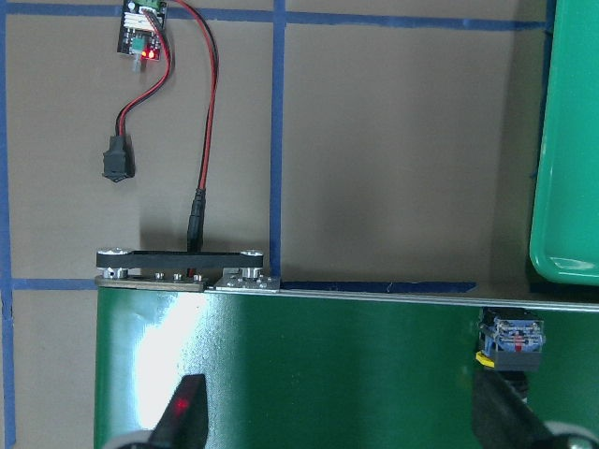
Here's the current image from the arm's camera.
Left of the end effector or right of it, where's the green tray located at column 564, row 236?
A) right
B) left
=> A)
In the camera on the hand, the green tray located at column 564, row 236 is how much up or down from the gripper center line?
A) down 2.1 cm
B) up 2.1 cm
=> B)
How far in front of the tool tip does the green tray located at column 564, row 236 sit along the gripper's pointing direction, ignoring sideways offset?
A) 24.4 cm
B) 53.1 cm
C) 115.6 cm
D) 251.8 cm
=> A)
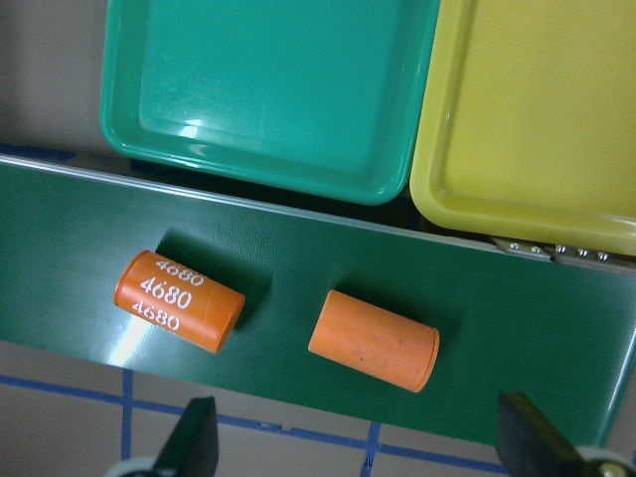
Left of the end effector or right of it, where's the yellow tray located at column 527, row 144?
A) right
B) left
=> A)
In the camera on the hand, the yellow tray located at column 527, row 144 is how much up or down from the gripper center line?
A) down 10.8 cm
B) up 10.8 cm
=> B)
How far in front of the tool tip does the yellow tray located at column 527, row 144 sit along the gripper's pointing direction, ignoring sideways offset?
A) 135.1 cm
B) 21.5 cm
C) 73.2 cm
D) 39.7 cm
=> B)
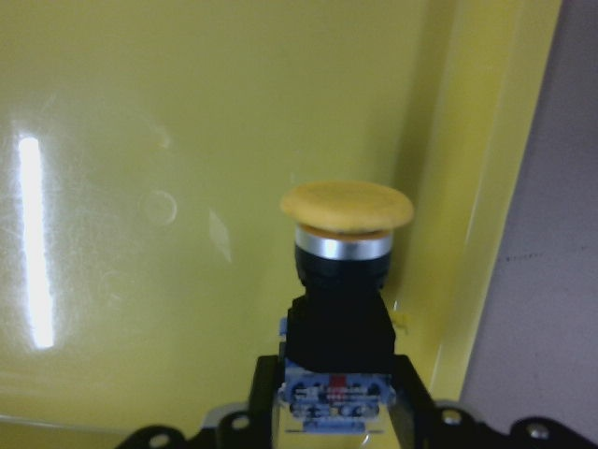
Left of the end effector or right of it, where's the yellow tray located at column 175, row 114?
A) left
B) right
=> A)
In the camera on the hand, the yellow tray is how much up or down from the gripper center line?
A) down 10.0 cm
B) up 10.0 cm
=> B)
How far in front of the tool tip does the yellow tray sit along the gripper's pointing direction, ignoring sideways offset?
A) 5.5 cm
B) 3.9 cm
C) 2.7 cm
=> C)
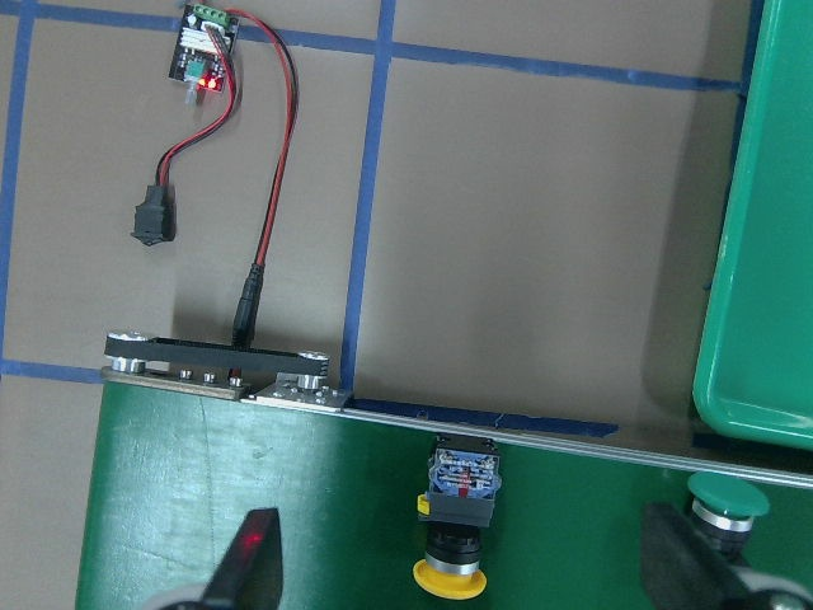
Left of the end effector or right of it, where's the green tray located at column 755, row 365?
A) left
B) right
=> B)
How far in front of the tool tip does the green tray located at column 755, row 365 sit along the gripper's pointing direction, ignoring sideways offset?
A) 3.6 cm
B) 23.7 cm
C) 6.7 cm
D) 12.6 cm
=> B)
